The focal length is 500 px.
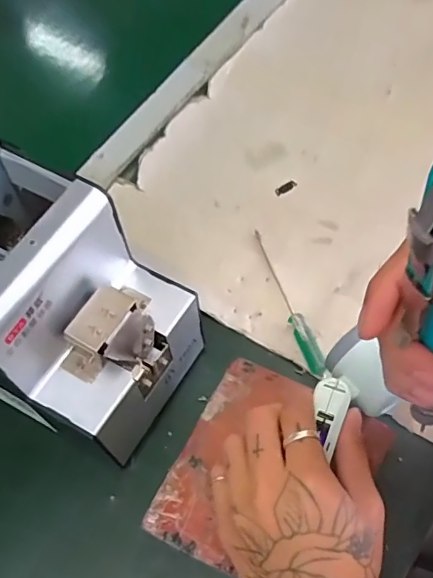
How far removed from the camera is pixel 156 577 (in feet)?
1.069

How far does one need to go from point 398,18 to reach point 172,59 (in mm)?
1584

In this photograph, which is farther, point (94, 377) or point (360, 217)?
point (360, 217)

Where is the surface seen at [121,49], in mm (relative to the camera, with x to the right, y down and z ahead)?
(-312, -766, 2005)

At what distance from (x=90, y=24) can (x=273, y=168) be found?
5.294 ft

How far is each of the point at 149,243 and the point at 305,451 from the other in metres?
0.277

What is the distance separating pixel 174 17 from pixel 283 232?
176.4 cm

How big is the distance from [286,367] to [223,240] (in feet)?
0.464

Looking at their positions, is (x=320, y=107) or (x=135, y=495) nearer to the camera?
(x=135, y=495)

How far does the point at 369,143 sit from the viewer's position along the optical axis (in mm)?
548

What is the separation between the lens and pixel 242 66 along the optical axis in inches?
24.26

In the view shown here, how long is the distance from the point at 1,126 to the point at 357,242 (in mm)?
1817

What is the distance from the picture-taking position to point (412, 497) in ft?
1.149

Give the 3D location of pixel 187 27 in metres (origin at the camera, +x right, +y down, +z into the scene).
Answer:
(-0.088, -0.853, 2.046)

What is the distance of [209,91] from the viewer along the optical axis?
0.599 meters

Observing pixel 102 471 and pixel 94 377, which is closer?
pixel 94 377

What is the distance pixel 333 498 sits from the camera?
0.242 m

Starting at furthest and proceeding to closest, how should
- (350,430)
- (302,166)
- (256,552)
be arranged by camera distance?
(302,166) > (350,430) > (256,552)

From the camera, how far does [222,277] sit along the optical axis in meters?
0.469

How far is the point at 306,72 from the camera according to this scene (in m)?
0.615

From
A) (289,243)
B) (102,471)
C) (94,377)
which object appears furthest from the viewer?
(289,243)

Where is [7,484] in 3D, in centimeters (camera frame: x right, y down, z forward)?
(-16.5, 15.5, 37.8)

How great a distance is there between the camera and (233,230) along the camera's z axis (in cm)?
49.9
